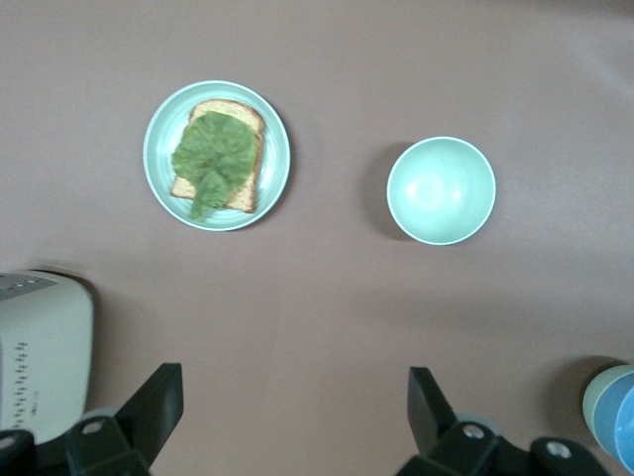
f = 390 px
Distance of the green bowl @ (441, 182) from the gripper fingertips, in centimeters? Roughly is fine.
42 cm
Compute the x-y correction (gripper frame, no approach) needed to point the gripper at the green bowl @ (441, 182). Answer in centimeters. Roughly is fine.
right: 17 cm; up: 11 cm
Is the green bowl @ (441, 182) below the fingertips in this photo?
no
